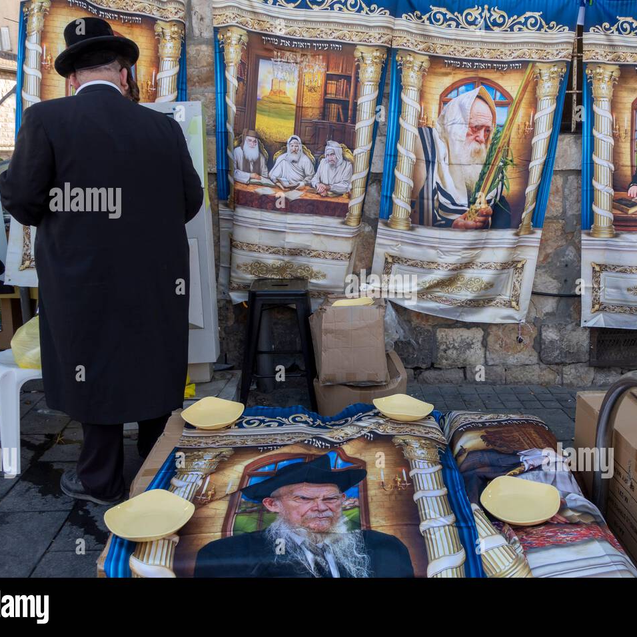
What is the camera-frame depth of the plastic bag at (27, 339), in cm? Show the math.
Edges: (34, 316), (37, 370)
Actual size across the line of sight ≈ 26.9 cm
Size in the image = √((37 - 34)² + (370 - 316)²) = 54 px
Focal length ≈ 610 px
Distance = focal length × actual size / size in the image = 610 × 26.9 / 54 = 303.9 cm
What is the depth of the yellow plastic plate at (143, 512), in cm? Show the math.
Edges: (112, 534), (188, 500)
Actual size across the line of sight ≈ 22.8 cm
Size in the image = √((188 - 112)² + (534 - 500)²) = 83 px
Distance = focal length × actual size / size in the image = 610 × 22.8 / 83 = 167.6 cm
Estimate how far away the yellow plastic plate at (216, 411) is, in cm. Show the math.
Edges: (180, 413), (242, 413)
Actual size across the line of sight ≈ 24.0 cm
Size in the image = 242 - 180 = 62 px
Distance = focal length × actual size / size in the image = 610 × 24.0 / 62 = 236.1 cm
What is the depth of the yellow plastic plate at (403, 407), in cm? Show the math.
Edges: (375, 407), (433, 407)
Actual size across the line of sight ≈ 23.3 cm
Size in the image = 433 - 375 = 58 px
Distance = focal length × actual size / size in the image = 610 × 23.3 / 58 = 245.1 cm
